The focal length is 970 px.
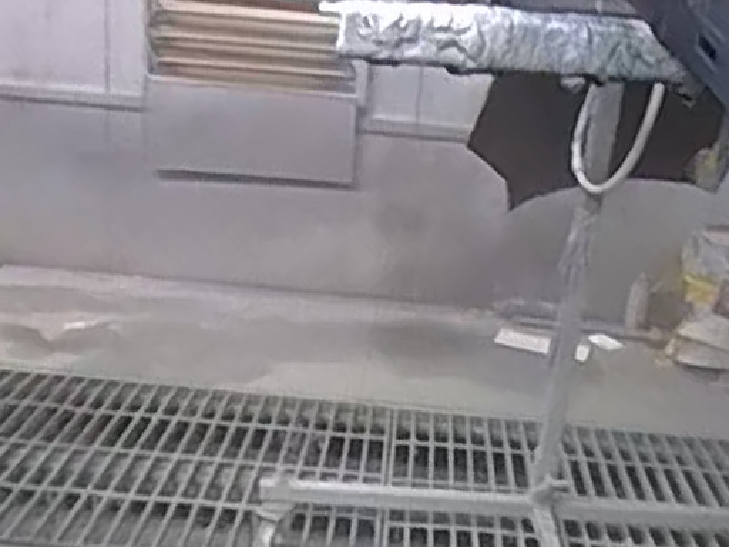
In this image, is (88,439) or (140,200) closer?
(88,439)

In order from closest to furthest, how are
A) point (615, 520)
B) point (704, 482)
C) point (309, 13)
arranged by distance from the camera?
point (615, 520)
point (704, 482)
point (309, 13)

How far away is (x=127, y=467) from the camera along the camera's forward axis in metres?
1.922

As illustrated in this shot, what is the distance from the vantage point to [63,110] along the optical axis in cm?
264.9

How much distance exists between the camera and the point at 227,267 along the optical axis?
8.829 ft

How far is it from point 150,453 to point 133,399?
21.2cm

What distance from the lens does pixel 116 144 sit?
2.662 metres

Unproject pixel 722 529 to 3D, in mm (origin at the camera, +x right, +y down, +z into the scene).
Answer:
(678, 484, 1786)

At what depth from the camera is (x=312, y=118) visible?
8.445 feet

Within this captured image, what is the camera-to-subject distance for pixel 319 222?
2657 mm

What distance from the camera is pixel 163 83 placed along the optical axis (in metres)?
2.558

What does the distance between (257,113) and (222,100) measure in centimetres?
9.5

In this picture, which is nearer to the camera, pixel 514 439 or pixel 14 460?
pixel 14 460

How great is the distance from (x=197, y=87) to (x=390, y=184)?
572mm

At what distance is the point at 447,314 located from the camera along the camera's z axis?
261.1 cm

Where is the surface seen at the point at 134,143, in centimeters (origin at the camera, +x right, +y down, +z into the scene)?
(-61.8, -35.0, 264.5)

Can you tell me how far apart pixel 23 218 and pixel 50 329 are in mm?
479

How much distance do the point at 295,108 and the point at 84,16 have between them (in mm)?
590

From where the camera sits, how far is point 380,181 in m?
2.555

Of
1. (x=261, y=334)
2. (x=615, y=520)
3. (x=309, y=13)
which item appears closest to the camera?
(x=615, y=520)

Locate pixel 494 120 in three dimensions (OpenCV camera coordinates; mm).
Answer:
(220, -257, 1627)

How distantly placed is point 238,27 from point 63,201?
0.712m

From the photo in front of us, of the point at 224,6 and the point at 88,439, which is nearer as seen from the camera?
the point at 88,439
